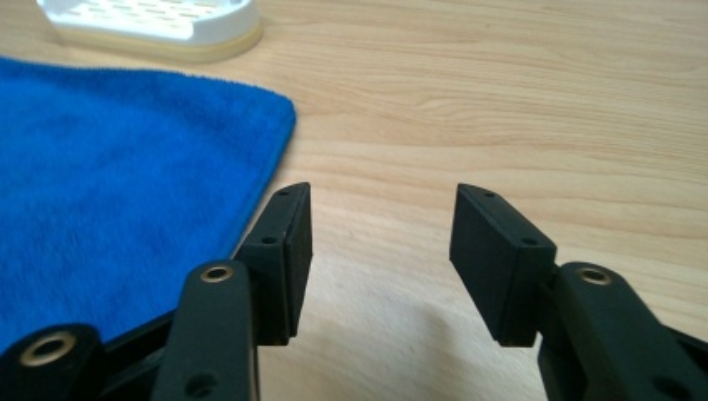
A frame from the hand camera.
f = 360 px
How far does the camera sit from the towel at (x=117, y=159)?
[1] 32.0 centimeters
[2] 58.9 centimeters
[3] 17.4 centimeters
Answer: [3]
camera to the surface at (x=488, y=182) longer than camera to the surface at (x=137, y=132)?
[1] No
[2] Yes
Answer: [1]
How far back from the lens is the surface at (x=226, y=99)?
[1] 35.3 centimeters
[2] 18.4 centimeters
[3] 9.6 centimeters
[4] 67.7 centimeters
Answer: [2]
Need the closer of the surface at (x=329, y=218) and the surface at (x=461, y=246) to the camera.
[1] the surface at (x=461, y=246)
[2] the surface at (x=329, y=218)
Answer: [1]
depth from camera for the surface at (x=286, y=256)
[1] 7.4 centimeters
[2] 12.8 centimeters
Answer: [1]
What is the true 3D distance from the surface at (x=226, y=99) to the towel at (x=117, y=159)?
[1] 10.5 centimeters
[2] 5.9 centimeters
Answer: [2]
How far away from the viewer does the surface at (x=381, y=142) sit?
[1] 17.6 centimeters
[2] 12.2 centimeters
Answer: [1]
